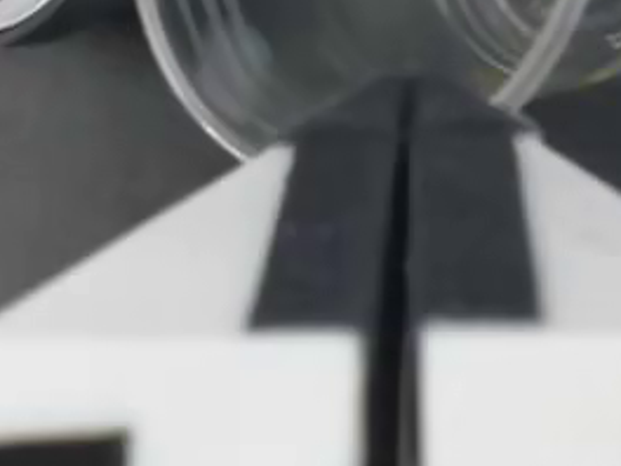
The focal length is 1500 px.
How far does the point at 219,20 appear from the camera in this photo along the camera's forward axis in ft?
0.829

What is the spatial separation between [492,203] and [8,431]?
3.3 centimetres

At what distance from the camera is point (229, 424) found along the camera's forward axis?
0.218ft

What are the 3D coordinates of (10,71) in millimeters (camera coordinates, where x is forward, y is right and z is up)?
(384, -76, 41)

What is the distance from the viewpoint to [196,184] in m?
0.340

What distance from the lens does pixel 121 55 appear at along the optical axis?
0.356m

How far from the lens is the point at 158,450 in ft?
0.214

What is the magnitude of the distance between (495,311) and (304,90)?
18.7cm

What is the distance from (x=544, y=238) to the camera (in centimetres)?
8.3

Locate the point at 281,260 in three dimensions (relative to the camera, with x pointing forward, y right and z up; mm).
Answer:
(82, -2, -1)

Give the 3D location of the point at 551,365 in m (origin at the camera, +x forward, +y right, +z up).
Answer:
(0.069, 0.011, -0.006)

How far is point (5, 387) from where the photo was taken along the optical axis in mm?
70

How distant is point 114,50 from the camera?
358mm

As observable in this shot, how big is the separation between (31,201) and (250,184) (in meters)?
0.293

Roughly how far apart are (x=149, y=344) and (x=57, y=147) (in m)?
0.306

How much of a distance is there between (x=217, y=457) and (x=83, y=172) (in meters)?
0.306

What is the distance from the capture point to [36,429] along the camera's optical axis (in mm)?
67

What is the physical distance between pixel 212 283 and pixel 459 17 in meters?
0.217
